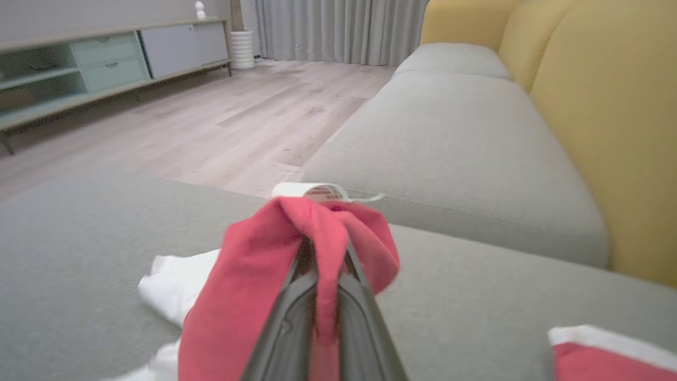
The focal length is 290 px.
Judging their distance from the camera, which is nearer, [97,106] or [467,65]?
[467,65]

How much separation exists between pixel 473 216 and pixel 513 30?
73.68 inches

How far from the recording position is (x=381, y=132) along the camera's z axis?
711mm

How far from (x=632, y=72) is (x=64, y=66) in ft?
8.137

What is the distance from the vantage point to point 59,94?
1.701m

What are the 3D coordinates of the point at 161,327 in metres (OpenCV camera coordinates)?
(-0.162, 0.125, 0.248)

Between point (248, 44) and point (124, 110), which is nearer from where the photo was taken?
point (124, 110)

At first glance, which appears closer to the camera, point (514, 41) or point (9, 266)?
point (9, 266)

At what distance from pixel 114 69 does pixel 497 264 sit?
2.346 meters

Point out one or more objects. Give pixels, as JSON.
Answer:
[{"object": "red cloth", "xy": [275, 286]}]

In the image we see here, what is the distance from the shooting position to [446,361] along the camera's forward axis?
9.20 inches

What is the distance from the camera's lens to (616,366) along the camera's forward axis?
20.3cm

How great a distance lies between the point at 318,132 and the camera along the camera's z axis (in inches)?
66.34

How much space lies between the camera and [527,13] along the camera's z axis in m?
1.612

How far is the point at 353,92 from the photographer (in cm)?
240.5

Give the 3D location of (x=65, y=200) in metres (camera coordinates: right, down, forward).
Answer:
(-0.432, 0.014, 0.431)

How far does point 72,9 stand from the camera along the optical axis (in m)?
1.797

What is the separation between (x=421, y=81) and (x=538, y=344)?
3.516 feet
